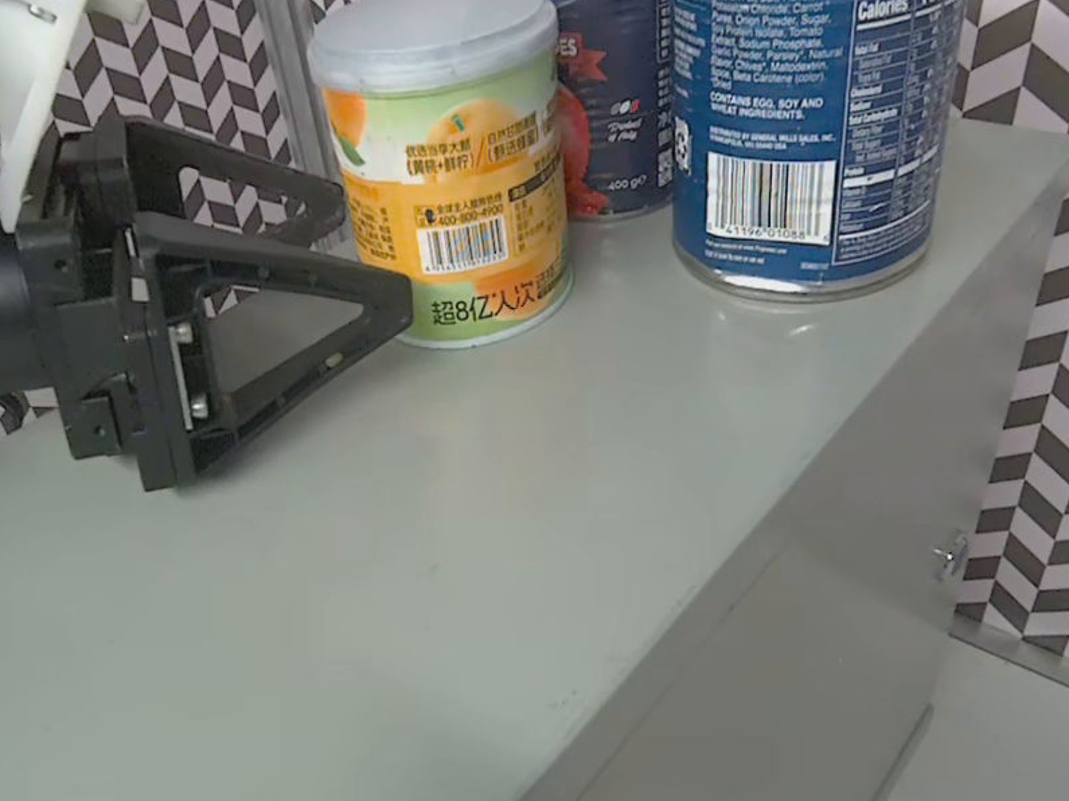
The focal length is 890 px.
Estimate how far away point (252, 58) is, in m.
0.774
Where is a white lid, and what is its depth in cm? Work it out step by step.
Location: (430, 34)
Edges: (309, 59), (553, 10)
Size in the image = √((553 - 309)² + (59 - 10)²) = 249 px
Physical size ≈ 7.1 cm
Distance = focal length × physical size / size in the image = 890 × 7.1 / 249 = 25.4 cm
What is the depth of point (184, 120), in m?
0.743
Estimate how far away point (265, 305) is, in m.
0.267
